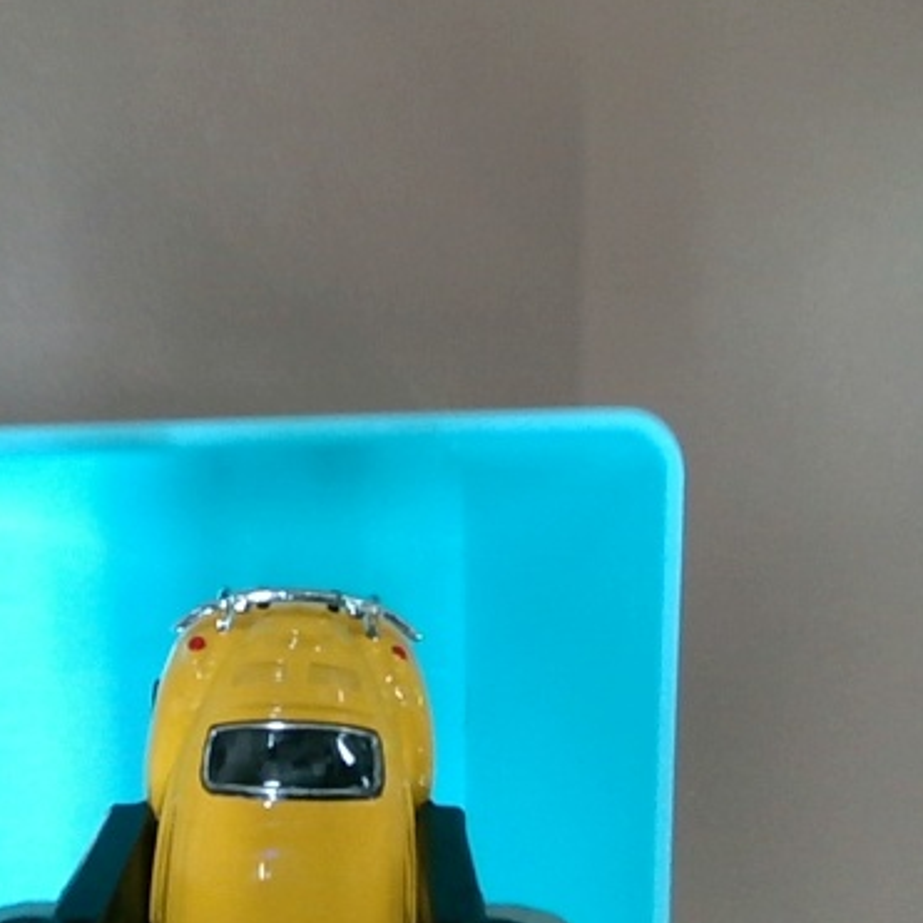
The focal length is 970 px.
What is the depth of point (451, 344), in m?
0.297
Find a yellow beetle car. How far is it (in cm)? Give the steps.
Pixel: (289, 740)
Endpoints: (158, 833), (414, 841)
Span in the image = √((414 − 158)² + (841 − 833)²) = 256 px
Physical span ≈ 3.8 cm
Distance = focal length × physical span ÷ span in the image = 970 × 3.8 ÷ 256 = 14.4 cm
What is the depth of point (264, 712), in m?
0.143
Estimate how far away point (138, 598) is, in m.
0.277
